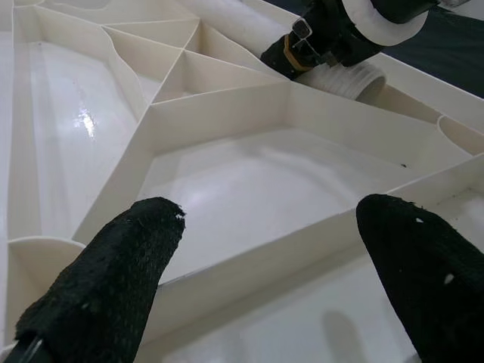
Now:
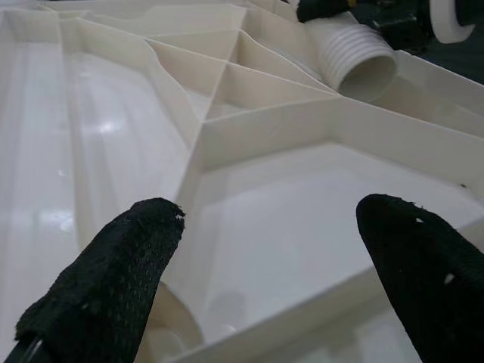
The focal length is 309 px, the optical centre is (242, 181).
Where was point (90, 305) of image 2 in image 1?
on the gripper
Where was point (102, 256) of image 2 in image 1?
on the gripper
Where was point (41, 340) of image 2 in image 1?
on the gripper
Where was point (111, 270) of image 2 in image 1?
on the gripper
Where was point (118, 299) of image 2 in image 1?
on the gripper
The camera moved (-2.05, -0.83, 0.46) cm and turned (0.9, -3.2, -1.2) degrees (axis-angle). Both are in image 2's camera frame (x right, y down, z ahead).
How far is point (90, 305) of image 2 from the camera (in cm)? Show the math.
Same point in image 1: it moves with the camera, so can't triangulate
Depth by eye ≈ 5.6 cm
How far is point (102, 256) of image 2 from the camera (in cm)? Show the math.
Same point in image 1: it moves with the camera, so can't triangulate
Depth by eye ≈ 6.4 cm
